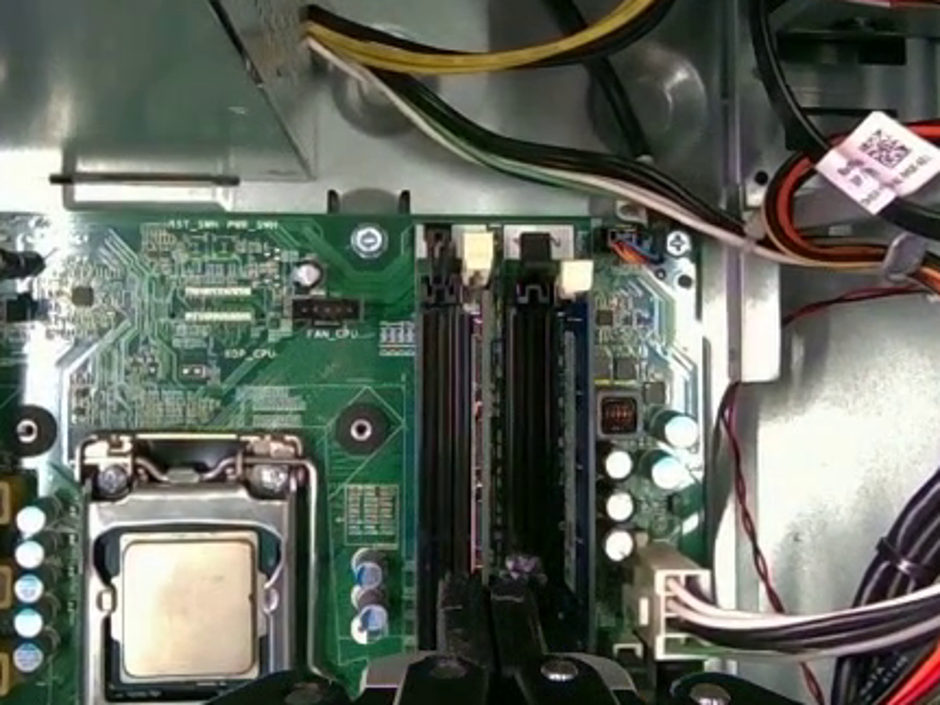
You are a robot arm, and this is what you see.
[request] Direction in the image for moving the square silver processor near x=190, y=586 to the motherboard near x=83, y=472? Answer up or down.
[reply] up
[request] Is the square silver processor narrow enough to grasp if the fingers open to 72 mm?
[reply] Yep.
